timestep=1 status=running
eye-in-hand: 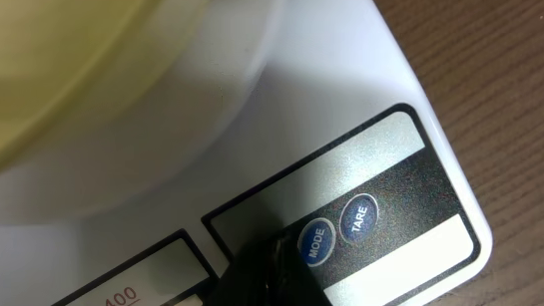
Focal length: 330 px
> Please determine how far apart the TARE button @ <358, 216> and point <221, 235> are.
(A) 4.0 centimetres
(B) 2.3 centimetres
(A)
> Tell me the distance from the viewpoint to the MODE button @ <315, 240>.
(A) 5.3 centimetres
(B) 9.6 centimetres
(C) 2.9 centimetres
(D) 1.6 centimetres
(B)
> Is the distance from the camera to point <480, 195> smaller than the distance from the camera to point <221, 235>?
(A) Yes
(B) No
(B)
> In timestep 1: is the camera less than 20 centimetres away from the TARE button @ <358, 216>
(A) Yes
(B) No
(A)
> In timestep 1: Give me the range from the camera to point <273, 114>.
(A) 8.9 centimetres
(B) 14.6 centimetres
(A)
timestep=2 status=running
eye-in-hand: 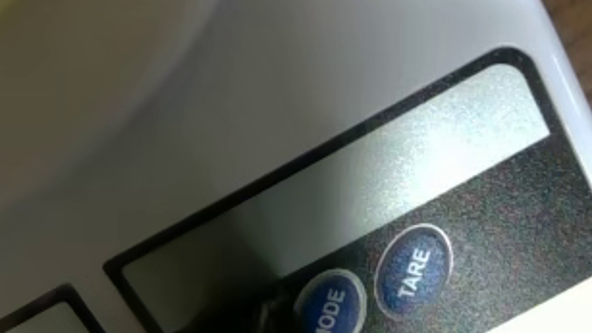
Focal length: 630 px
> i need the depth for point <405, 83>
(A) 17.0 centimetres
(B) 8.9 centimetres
(B)
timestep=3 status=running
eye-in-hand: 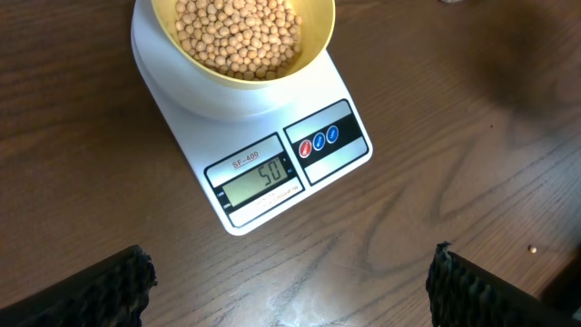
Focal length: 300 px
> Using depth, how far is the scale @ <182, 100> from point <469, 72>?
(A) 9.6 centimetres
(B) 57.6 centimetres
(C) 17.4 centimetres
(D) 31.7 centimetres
(D)
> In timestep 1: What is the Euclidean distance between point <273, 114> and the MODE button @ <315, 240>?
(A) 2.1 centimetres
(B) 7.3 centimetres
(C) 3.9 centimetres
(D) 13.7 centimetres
(C)
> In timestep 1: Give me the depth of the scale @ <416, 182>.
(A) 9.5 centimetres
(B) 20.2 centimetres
(A)
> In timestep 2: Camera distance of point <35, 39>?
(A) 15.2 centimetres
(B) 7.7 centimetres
(B)
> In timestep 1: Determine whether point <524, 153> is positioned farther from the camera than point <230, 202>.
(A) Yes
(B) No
(A)
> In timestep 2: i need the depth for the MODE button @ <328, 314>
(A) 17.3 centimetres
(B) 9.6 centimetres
(B)
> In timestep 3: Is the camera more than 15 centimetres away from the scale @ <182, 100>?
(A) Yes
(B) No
(A)
